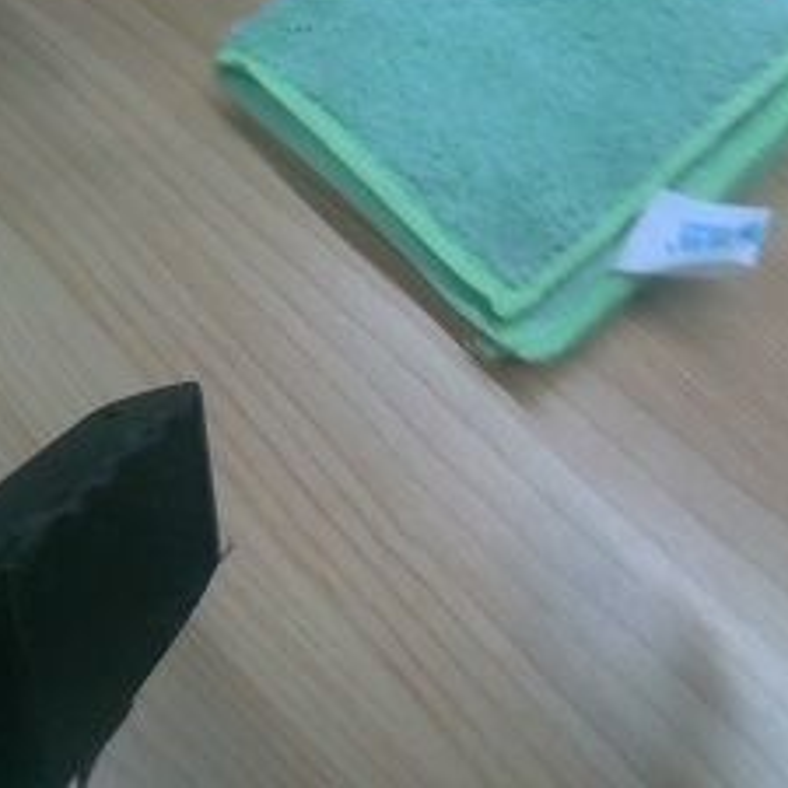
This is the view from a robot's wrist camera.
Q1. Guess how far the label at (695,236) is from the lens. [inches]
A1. 6.6 in.

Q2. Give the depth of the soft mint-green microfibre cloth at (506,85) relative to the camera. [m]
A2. 0.189 m.

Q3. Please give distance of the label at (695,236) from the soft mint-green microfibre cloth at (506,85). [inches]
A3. 2.4 in.

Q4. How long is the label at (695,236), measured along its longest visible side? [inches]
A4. 1.1 in.

